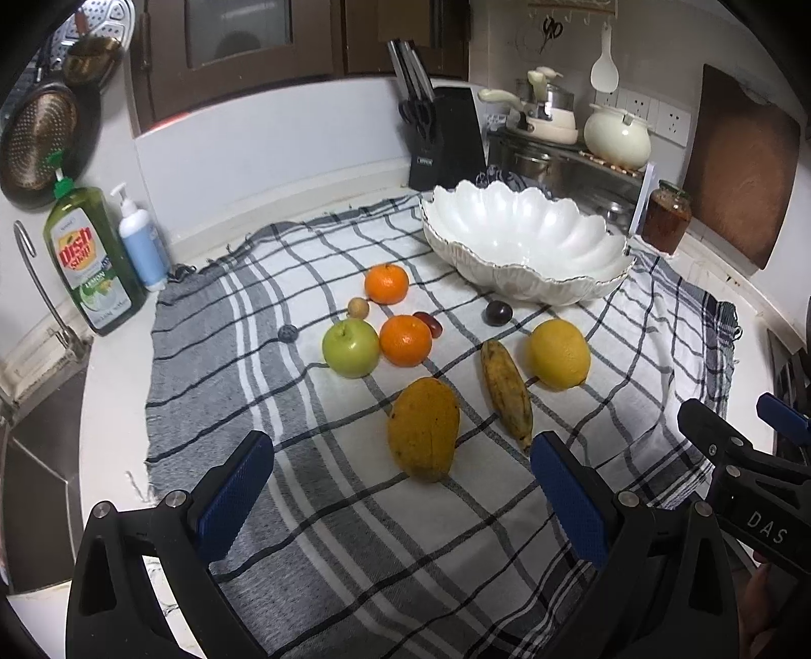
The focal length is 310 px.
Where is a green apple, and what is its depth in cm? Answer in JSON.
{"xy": [351, 348], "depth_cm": 24.6}
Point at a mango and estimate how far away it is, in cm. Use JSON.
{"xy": [425, 427], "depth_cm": 20.2}
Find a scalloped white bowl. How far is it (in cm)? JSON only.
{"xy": [527, 249], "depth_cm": 42.6}
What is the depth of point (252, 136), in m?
0.400
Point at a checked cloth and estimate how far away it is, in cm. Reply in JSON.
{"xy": [355, 533], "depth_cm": 17.9}
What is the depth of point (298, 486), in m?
0.201
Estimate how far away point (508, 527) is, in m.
0.177
